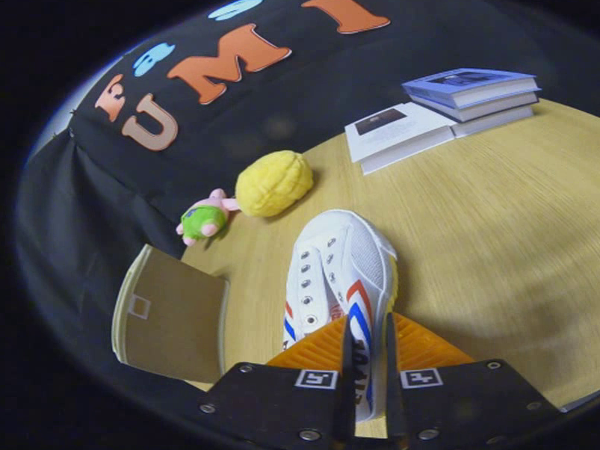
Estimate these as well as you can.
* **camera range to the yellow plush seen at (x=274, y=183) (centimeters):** 36.2
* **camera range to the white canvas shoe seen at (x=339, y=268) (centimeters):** 14.8
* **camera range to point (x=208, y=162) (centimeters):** 83.2
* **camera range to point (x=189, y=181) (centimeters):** 90.9
